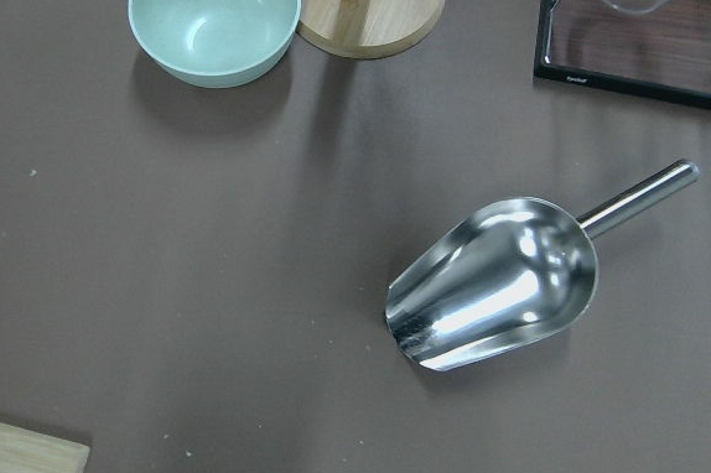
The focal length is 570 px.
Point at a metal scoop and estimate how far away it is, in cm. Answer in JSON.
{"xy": [505, 281], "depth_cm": 40.7}
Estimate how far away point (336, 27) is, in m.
0.500
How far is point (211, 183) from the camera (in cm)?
46.3
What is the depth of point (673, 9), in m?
0.512
